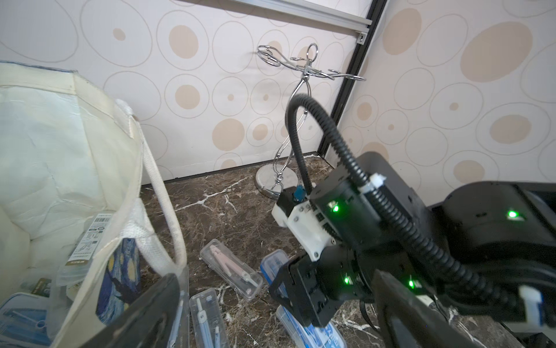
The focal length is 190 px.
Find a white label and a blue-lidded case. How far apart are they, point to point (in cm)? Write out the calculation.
White label: at (80, 257), depth ≈ 28.4 cm
Blue-lidded case: at (325, 334), depth ≈ 25.3 cm
Gap across the image ≈ 36.0 cm
Depth gap = 28.4 − 25.3 = 3.1 cm
Distance = √(gap across the image² + depth gap²) = √(36.0² + 3.1²) = 36.1 cm
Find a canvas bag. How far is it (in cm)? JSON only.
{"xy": [76, 154], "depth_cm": 31.5}
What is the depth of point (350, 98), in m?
0.728
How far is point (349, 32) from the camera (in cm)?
60.3
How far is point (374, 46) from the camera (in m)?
0.623
